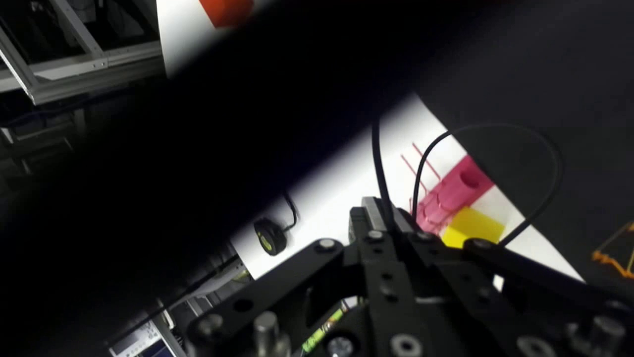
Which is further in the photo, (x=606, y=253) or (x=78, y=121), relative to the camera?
(x=78, y=121)

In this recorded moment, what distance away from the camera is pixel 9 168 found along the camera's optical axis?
3.981m

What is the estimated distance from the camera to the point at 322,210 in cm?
65.6

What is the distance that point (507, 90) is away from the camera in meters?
0.343

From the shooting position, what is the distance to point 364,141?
0.505 m

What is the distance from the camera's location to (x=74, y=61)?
7.517 ft

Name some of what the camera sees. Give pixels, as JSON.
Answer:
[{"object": "thin black cable", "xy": [378, 163]}]

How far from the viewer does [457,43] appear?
1.170 ft

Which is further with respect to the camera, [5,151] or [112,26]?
[5,151]

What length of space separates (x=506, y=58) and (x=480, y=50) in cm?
2.5

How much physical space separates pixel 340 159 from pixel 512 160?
0.249 meters

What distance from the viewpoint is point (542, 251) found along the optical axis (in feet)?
1.298

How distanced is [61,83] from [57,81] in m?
0.013

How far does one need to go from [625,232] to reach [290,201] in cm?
51.6

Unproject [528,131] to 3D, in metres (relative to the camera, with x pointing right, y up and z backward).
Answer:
(0.202, 0.047, -0.347)

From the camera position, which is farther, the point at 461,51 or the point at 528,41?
the point at 461,51

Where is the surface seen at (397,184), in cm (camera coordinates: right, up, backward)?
(11.0, -0.6, -49.8)

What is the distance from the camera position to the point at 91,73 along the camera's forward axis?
4.718 ft
